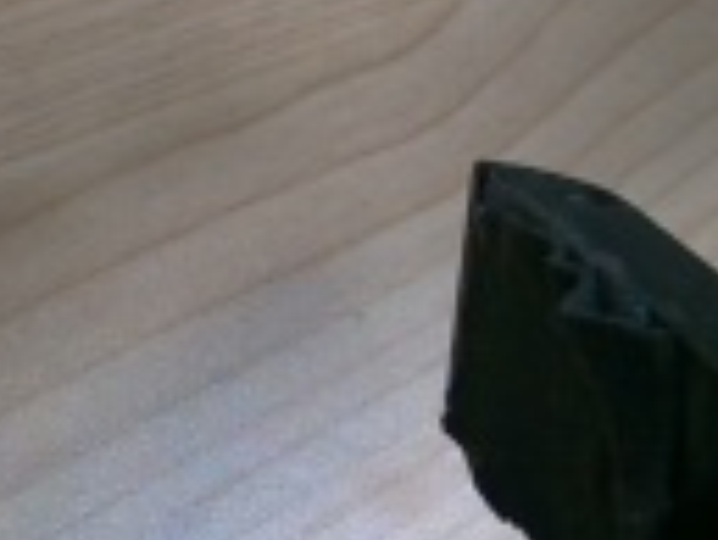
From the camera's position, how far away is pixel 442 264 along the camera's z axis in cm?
15.8

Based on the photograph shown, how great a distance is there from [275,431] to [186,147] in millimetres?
35

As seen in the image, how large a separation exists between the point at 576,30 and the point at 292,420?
0.067 metres

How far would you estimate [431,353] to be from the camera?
15.7 centimetres

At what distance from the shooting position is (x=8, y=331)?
122 millimetres

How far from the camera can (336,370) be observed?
14.9 cm

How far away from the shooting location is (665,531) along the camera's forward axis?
0.083m

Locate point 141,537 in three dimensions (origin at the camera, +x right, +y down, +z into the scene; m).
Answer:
(-0.024, 0.030, 0.133)

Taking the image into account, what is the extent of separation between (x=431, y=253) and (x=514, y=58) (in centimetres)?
2.9

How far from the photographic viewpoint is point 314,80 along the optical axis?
14.5 cm

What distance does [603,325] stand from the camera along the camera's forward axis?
0.284ft

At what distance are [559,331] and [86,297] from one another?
0.184ft

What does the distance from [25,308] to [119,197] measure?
0.016m

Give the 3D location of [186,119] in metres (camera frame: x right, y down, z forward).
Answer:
(-0.019, -0.017, 0.134)

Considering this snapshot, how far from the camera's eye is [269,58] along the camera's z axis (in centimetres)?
14.1

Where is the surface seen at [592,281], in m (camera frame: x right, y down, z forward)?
(0.016, 0.001, 0.091)

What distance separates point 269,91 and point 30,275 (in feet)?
0.120

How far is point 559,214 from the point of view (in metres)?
0.098
